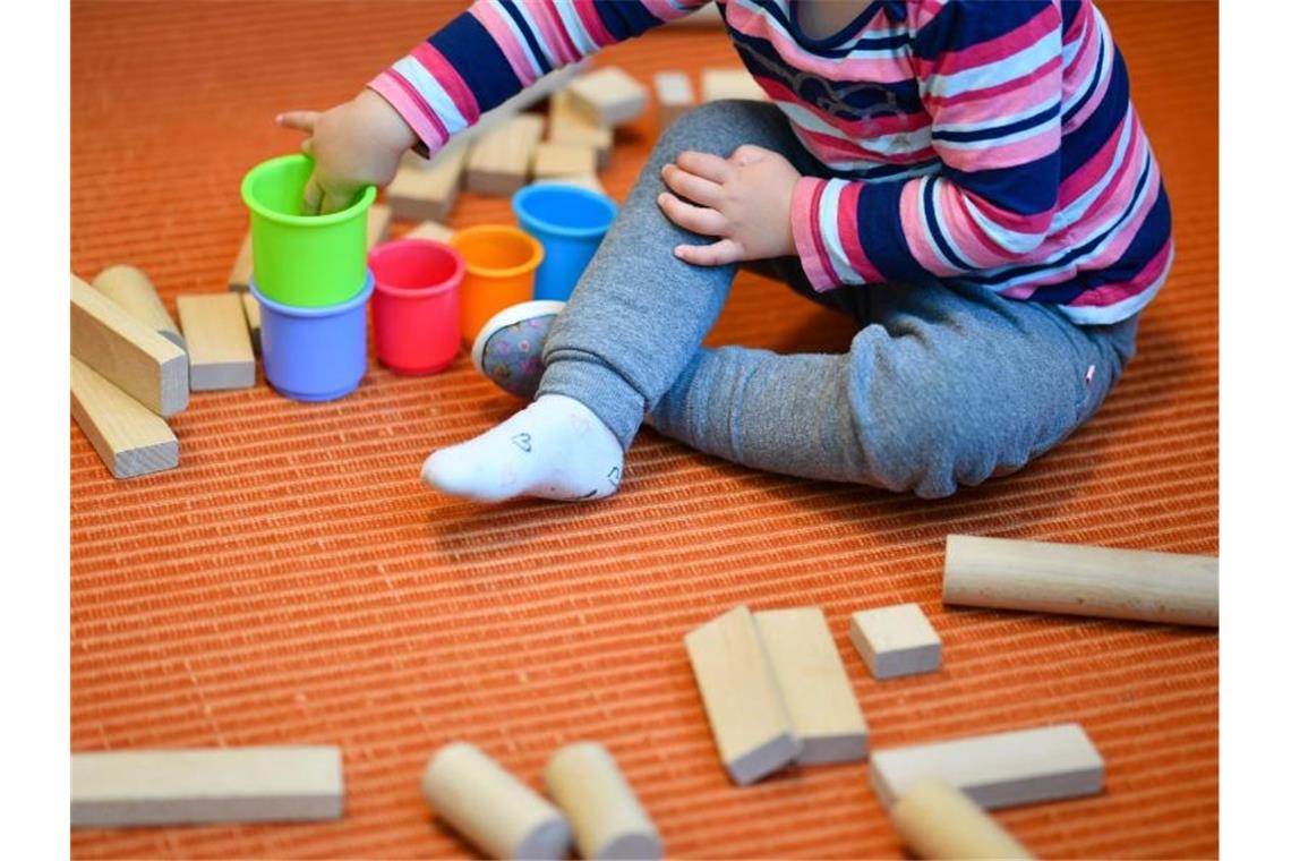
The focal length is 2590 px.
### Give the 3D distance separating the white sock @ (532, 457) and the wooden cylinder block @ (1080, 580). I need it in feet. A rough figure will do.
Around 1 ft.

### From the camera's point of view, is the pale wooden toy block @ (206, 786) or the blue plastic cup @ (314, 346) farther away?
The blue plastic cup.

